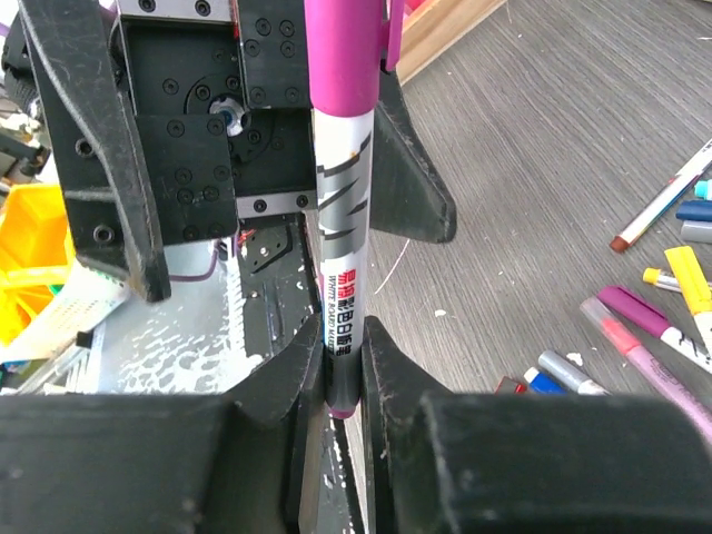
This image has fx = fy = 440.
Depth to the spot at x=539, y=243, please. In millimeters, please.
323 mm
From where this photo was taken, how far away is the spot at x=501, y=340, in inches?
12.4 in
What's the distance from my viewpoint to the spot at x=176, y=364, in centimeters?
57.2 cm
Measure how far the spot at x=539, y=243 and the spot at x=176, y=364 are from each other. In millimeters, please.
467 mm
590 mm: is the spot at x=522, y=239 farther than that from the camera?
No
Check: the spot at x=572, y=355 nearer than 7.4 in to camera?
No
